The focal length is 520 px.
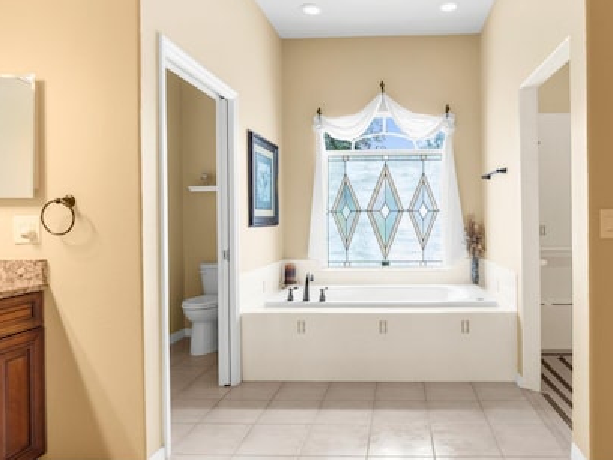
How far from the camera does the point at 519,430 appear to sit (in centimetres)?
270

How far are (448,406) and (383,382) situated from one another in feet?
2.02

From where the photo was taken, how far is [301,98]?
4.96 m

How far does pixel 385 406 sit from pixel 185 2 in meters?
2.59

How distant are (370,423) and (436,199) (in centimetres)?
254

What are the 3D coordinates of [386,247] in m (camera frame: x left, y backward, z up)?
(-0.79, -4.92, -0.17)

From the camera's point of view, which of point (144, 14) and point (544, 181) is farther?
point (544, 181)

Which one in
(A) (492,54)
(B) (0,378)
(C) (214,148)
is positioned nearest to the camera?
(B) (0,378)

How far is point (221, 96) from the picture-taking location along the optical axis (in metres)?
3.55

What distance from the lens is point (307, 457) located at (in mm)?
2558

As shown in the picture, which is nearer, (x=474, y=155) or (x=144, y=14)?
(x=144, y=14)

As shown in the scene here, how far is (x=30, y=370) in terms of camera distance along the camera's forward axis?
2.44 metres

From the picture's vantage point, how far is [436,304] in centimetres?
360

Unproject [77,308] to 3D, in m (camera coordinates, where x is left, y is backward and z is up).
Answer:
(1.01, -2.48, -0.35)

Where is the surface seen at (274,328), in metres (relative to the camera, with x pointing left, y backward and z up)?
(0.22, -3.78, -0.70)

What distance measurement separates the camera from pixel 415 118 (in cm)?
474

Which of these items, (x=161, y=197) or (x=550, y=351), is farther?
(x=550, y=351)

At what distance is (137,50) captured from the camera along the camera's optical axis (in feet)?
7.90

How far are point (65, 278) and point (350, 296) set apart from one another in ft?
8.61

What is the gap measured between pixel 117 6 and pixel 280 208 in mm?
2624

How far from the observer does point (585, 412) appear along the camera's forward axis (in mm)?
2172

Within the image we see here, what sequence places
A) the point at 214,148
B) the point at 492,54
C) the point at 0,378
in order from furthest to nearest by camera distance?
the point at 214,148 → the point at 492,54 → the point at 0,378

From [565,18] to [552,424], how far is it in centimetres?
216
